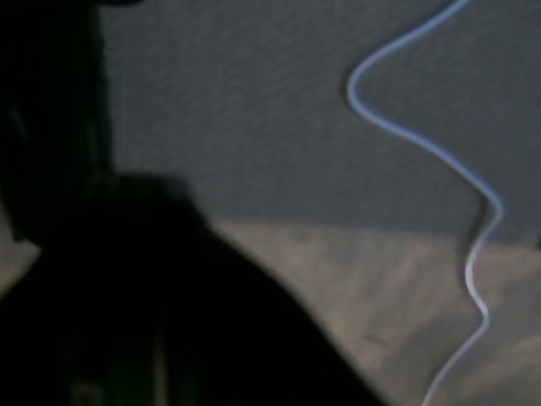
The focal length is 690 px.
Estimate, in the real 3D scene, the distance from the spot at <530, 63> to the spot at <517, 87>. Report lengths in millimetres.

24 mm

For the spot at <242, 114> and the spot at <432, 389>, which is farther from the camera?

the spot at <432, 389>

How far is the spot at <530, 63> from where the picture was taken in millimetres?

708 mm

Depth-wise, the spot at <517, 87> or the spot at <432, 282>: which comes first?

the spot at <517, 87>

